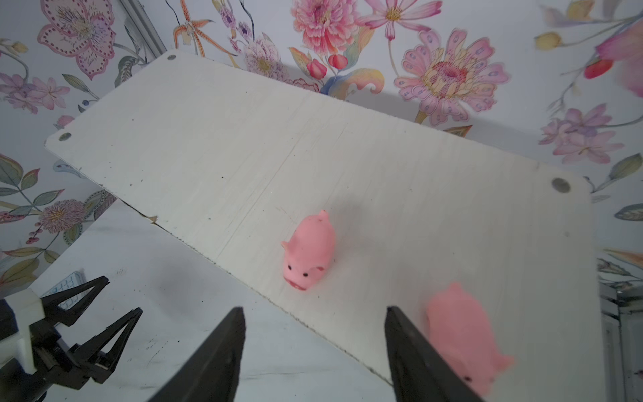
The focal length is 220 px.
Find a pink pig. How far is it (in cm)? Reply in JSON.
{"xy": [309, 249], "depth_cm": 14.2}
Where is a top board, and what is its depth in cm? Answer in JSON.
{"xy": [228, 152], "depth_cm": 22.4}
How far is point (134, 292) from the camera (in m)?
0.509
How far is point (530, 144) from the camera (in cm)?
35.6
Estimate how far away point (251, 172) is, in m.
0.211
